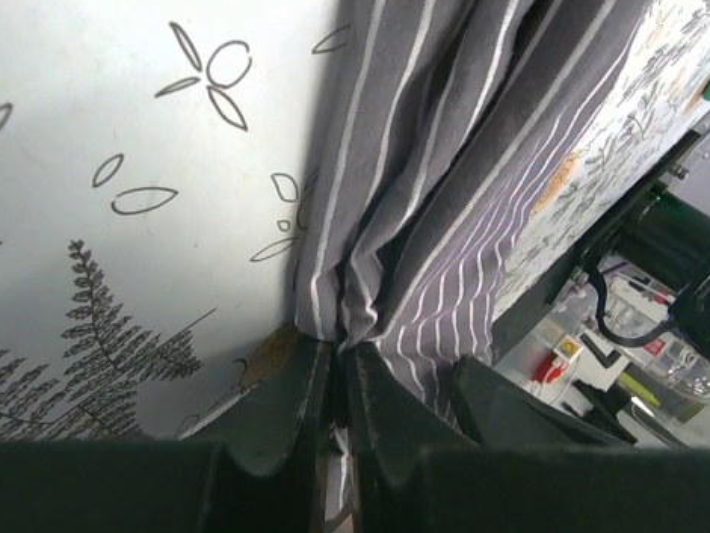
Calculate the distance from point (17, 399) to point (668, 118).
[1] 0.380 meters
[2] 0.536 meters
[1] 0.380 meters
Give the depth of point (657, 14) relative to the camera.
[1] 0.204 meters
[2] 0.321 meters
[1] 0.204 meters
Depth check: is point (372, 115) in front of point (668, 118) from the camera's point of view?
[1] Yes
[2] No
[1] Yes
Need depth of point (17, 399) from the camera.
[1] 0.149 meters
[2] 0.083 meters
[2] 0.083 meters
